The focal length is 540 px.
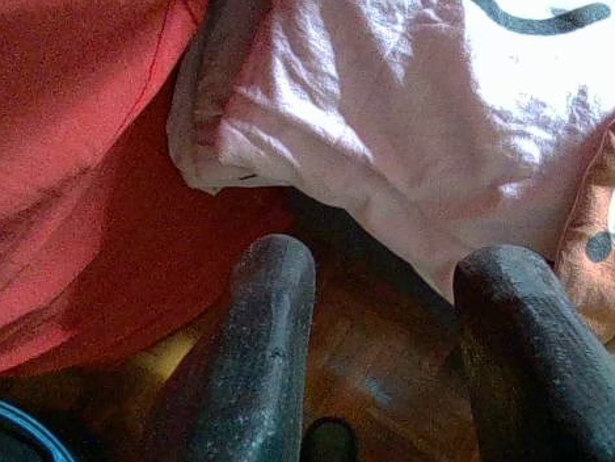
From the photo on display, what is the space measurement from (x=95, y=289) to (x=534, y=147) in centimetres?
34.9

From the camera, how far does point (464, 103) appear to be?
25.6 centimetres

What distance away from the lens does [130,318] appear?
0.517m

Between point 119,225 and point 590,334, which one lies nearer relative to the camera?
point 590,334

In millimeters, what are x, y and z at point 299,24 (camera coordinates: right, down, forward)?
(-4, -105, 273)

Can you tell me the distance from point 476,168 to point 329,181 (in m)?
0.084

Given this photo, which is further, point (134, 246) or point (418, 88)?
point (134, 246)

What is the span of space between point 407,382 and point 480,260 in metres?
0.620

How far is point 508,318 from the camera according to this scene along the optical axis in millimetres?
74

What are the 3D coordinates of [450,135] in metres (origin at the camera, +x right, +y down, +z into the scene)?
(0.072, -0.048, 0.265)

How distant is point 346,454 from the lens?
0.655m

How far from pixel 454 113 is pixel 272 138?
101mm

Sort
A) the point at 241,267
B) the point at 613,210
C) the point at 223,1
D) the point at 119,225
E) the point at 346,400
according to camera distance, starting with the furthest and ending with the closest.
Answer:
1. the point at 346,400
2. the point at 119,225
3. the point at 223,1
4. the point at 613,210
5. the point at 241,267

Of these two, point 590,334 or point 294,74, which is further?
point 294,74

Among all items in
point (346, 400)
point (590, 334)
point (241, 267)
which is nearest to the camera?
point (590, 334)

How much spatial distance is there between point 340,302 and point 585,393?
2.098 feet

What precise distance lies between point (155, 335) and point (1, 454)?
181mm

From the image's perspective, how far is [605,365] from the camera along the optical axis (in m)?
0.062

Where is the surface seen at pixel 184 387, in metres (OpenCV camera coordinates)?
(-0.015, 0.019, 0.065)

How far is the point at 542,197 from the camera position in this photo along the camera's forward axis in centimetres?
25.5

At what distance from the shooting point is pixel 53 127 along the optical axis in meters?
0.226

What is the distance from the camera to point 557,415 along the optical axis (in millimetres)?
58

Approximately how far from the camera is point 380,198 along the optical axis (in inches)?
12.04
